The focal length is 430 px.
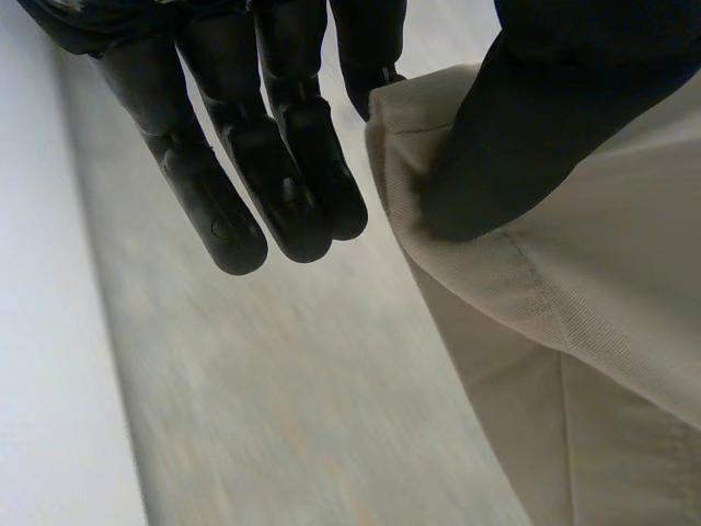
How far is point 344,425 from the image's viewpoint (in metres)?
0.57

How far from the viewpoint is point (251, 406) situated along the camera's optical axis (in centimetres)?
60.6

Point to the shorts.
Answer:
(570, 330)

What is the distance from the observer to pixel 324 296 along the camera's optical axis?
2.159 feet

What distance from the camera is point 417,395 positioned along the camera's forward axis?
1.885 feet

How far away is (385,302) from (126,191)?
556mm

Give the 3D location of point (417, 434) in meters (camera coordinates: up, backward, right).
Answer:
(-0.217, -0.554, 0.086)

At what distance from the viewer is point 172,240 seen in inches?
29.73

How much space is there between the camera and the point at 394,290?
64.2cm

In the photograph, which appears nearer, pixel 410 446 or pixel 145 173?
pixel 410 446

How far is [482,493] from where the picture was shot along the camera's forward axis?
1.689ft

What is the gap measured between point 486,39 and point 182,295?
29.26 inches

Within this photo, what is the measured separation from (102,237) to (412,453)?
25.71 inches

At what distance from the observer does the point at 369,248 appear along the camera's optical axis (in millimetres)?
679

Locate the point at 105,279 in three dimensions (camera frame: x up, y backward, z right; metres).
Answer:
(-0.023, -0.739, -0.425)

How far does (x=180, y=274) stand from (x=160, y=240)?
0.287 feet

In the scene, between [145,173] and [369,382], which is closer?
[369,382]
